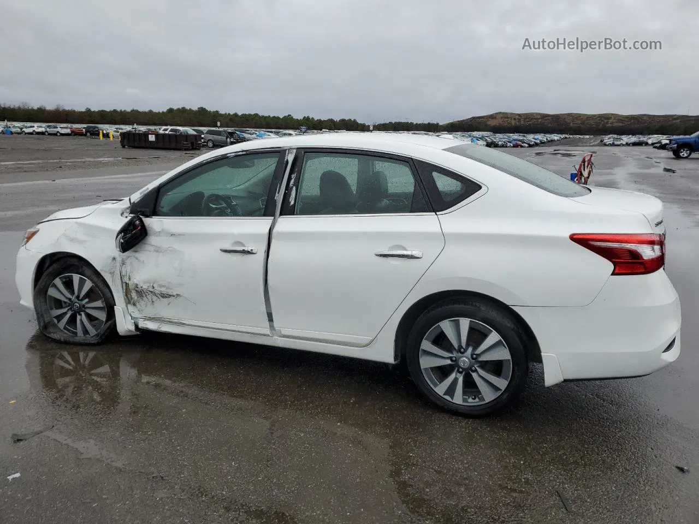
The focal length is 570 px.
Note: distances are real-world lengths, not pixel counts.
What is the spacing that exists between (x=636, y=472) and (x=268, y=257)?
240cm

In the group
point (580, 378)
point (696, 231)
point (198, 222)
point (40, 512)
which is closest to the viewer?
point (40, 512)

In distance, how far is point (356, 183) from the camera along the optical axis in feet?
12.0

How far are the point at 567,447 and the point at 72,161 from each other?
2900 cm

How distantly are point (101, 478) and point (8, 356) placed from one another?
2066 millimetres

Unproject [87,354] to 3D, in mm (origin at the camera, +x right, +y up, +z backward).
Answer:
(-2029, -716, -4383)

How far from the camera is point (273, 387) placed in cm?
385

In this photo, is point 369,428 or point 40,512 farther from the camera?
point 369,428

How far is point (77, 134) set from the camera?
68.3 m

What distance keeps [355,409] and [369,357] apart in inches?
13.1

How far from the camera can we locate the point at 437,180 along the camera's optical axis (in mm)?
3422

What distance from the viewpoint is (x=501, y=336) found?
3.21 m

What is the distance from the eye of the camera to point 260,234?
3705mm

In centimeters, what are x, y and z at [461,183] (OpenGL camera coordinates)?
(67, 46, -336)

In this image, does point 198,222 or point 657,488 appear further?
point 198,222

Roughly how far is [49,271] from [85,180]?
1486 cm

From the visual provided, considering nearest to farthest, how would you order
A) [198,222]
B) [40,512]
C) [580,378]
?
1. [40,512]
2. [580,378]
3. [198,222]

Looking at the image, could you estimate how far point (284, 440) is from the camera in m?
3.19

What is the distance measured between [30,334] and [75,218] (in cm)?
116

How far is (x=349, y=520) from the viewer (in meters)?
2.54

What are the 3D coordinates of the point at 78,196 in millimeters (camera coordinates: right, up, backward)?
(-6463, 1559, -13539)

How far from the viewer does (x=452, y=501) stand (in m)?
2.67

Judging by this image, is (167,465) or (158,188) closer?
(167,465)
